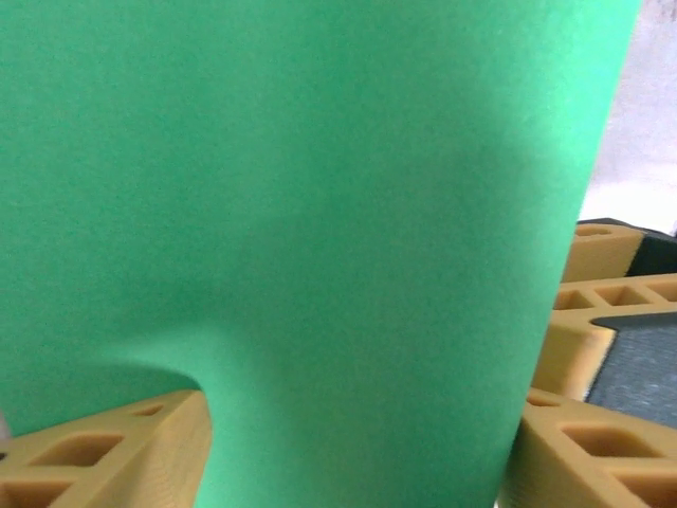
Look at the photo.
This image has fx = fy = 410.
How much distance separates the camera from pixel (165, 93)?

6.1 cm

what depth is pixel (645, 252) at

12.8 cm

Checking: how far is pixel (177, 489) from pixel (418, 395)?

4.8 cm

In three-dimensional space, how far apart are pixel (645, 252) and pixel (165, 93)?

14.2 cm

Depth reading at pixel (177, 489)?

7.6 cm

